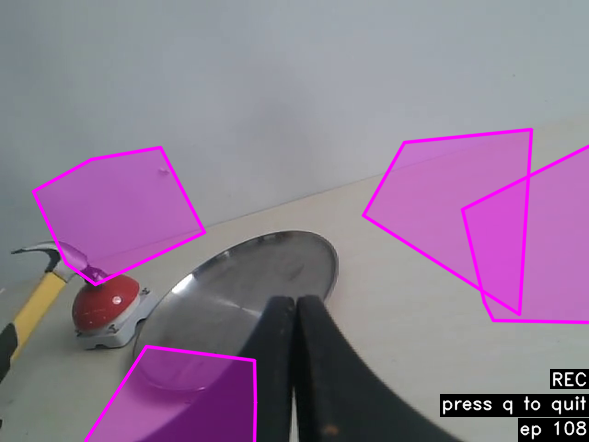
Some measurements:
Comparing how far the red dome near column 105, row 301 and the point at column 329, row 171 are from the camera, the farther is the point at column 329, row 171.
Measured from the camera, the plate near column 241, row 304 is 54 cm away.
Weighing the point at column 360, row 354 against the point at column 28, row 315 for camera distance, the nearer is the point at column 360, row 354.
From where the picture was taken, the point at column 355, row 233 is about 58 cm away.
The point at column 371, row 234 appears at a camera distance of 56 cm.
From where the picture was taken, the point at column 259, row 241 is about 63 cm away.
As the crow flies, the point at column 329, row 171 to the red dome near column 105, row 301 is 37 cm.
